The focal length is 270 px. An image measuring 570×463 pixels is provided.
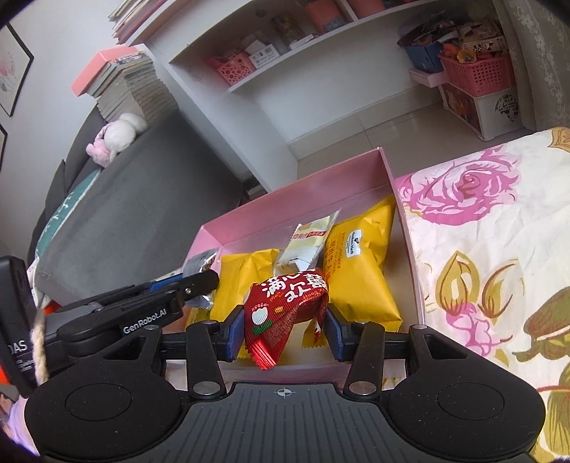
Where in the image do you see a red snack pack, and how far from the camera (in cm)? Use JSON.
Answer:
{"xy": [285, 310], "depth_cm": 12.0}

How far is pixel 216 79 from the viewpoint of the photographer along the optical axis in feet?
2.344

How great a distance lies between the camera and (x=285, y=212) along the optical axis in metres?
0.313

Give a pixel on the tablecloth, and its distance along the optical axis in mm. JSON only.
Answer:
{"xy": [492, 249], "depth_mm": 155}

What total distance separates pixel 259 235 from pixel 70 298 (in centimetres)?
48.2

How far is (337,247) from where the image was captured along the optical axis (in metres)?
0.183

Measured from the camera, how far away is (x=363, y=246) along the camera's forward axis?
17.0 centimetres

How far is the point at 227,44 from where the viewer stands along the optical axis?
0.689 metres

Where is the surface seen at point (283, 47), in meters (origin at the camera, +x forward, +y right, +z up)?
(0.720, -0.009, 0.673)

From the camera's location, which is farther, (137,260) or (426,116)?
(426,116)

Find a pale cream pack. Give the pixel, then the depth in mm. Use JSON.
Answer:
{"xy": [310, 242], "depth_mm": 217}

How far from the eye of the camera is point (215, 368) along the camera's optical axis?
0.065m

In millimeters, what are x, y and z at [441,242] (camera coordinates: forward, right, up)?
(189, 125, 3)

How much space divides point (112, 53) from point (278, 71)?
0.631 m

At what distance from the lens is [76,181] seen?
0.881 m

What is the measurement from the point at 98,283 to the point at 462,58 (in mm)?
1056

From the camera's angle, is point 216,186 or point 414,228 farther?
point 216,186

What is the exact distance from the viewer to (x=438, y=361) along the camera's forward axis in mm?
61

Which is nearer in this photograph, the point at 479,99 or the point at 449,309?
the point at 449,309

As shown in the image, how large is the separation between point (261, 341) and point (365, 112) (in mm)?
1088

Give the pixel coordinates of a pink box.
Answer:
[387, 170]
